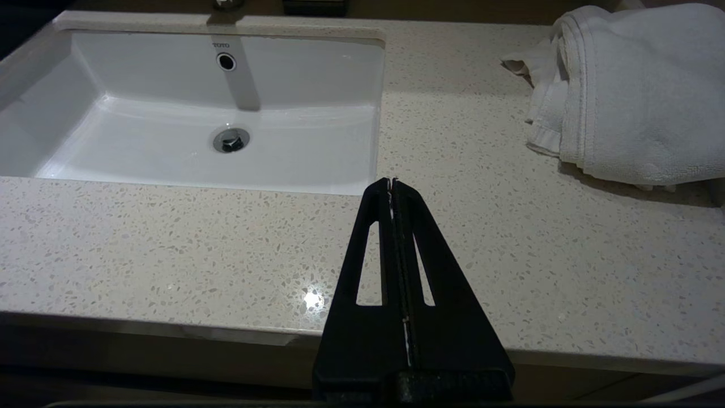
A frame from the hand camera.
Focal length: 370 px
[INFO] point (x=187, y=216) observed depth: 24.3 cm
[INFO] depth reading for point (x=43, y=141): 48.3 cm
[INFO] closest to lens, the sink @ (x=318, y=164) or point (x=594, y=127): point (x=594, y=127)
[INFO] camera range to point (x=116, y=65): 53.4 cm
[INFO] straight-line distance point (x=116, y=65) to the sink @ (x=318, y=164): 34.7 cm
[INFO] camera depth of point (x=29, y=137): 46.9 cm
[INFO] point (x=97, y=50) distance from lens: 52.3 cm
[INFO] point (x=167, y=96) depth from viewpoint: 55.9 cm
